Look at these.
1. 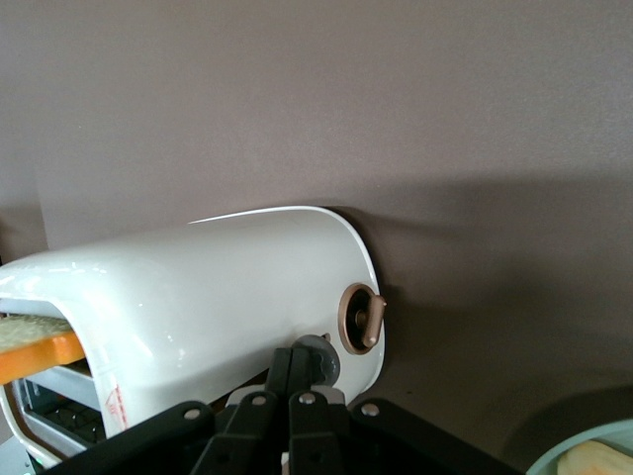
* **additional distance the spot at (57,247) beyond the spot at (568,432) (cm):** 37
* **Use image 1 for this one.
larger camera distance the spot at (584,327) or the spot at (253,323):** spot at (584,327)
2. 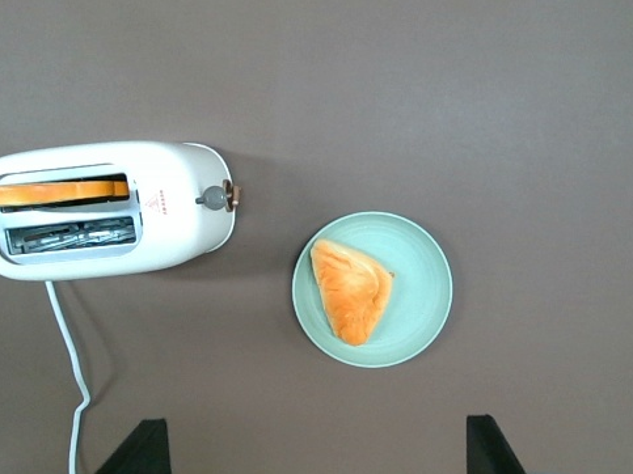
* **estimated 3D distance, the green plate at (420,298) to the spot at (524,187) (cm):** 19
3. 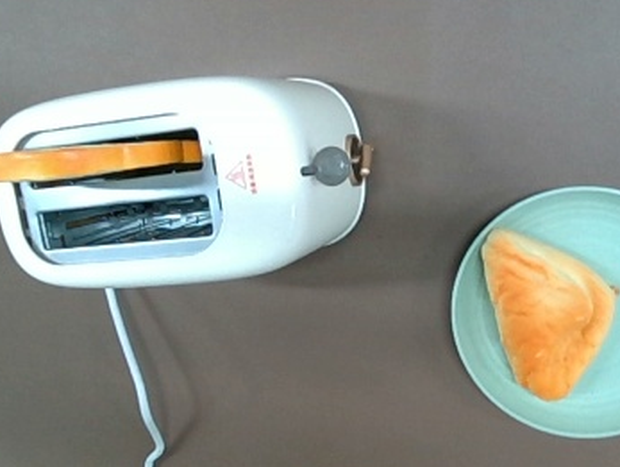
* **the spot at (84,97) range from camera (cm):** 46
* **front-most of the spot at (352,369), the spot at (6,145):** spot at (6,145)
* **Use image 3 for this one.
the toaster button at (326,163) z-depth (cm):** 43
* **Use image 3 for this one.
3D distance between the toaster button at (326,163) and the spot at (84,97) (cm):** 16
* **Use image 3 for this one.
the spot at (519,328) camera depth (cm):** 50
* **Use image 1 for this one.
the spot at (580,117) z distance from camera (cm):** 18
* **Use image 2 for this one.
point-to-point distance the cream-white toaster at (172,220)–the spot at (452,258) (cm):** 34
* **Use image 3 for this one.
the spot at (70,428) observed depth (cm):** 71
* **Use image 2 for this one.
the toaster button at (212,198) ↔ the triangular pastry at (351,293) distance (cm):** 20
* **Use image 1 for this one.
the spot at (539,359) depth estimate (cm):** 20
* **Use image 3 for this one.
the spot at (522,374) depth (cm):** 52
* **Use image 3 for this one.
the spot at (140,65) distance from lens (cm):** 62
